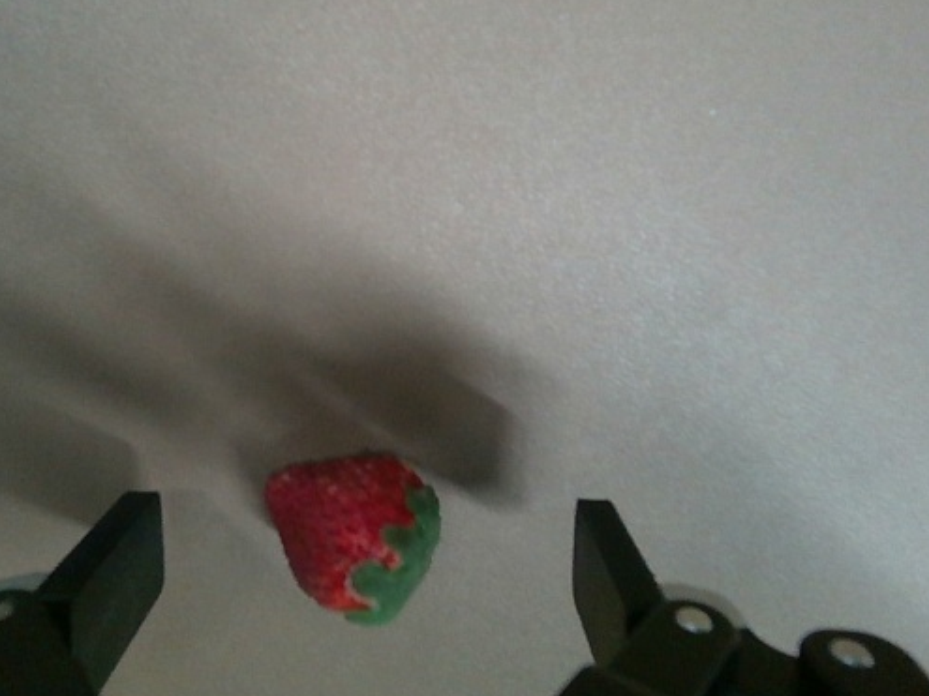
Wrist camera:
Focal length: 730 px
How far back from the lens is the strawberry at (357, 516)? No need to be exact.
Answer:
Its depth is about 130 mm.
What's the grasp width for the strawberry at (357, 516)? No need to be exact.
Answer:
It measures about 29 mm.
